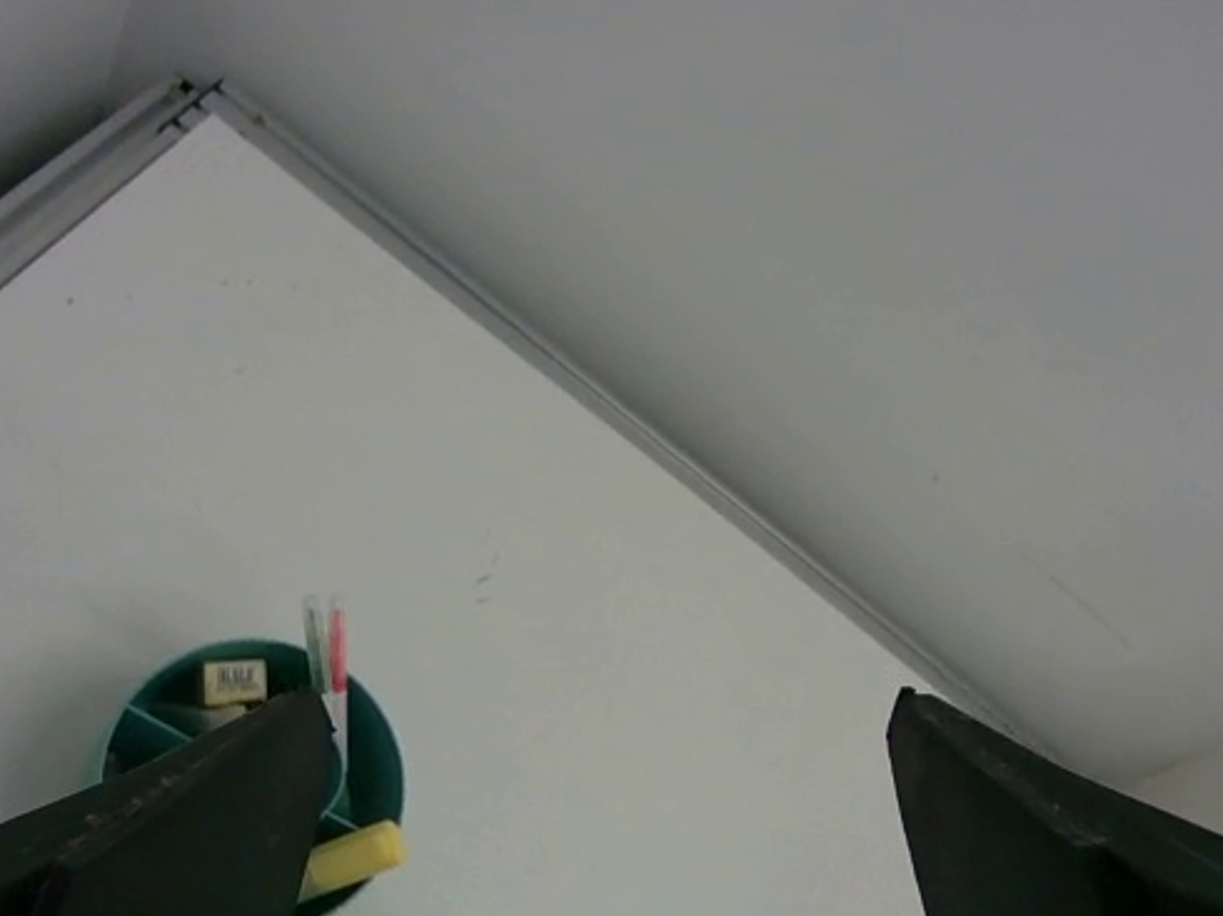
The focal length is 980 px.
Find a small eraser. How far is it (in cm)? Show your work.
Location: (233, 682)
Edges: (203, 682), (265, 682)
Apparent span = 265 − 203 = 62 px
Actual span ≈ 3.0 cm
Distance = focal length × actual span ÷ apparent span = 980 × 3.0 ÷ 62 = 47.4 cm
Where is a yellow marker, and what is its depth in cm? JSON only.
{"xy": [345, 862], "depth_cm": 48.5}
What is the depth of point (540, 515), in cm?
79.0
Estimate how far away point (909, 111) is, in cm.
68.6
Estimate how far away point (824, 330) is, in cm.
83.7
